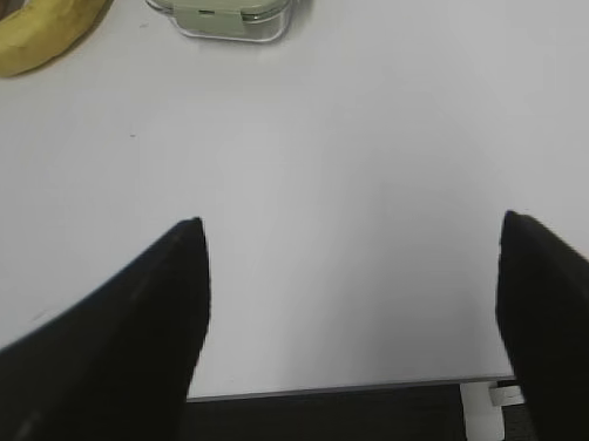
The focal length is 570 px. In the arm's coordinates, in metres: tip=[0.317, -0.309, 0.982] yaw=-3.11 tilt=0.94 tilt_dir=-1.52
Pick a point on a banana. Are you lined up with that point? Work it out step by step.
Banana: pixel (65, 9)
Where the gripper would land if it went straight down: (355, 384)
Gap right in the picture: about -0.200 m
Gap up in the picture: about 0.245 m
Picture right, in the arm's axes = (cos(yaw), sin(yaw)) = (cos(-3.11), sin(-3.11)) = (-1.000, -0.032)
Picture up, in the arm's axes = (-sin(yaw), cos(yaw)) = (0.032, -1.000)
Move = gap right * picture right + gap up * picture up = -0.200 * (-1.000, -0.032) + 0.245 * (0.032, -1.000) = (0.208, -0.239) m
Target = tip + move = (0.317, -0.309) + (0.208, -0.239) = (0.525, -0.548) m
Length of the move = sqrt(0.208^2 + (-0.239)^2) = 0.317 m
Lined up (within 0.02 m)? 0.317 >= 0.02, so no
